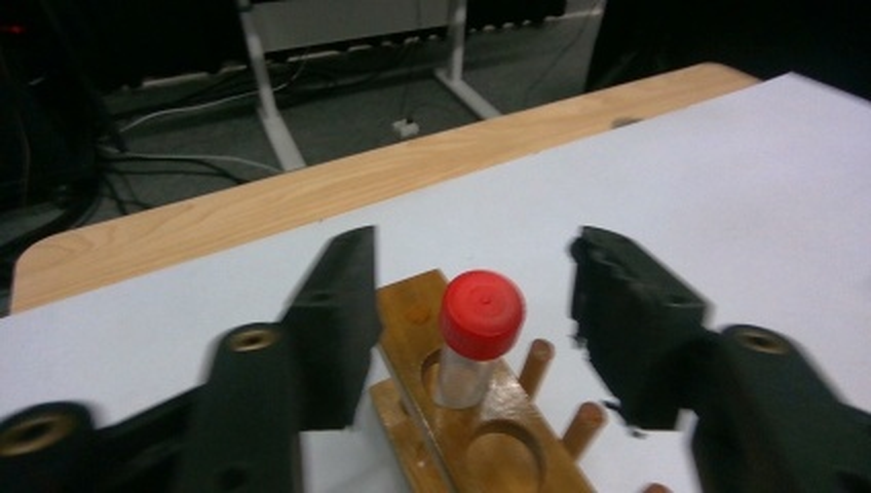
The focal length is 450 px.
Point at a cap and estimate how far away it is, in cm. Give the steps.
Position in the image: (481, 302)
Endpoints: (481, 272), (481, 360)
Size in pixels = 360 - 272 = 88 px
Actual size: about 2.2 cm
Distance from the camera = focal length * actual size / size in pixels = 450 * 2.2 / 88 = 11.3 cm
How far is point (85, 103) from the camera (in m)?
1.232
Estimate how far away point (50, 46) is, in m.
1.064
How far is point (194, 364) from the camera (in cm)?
24.0
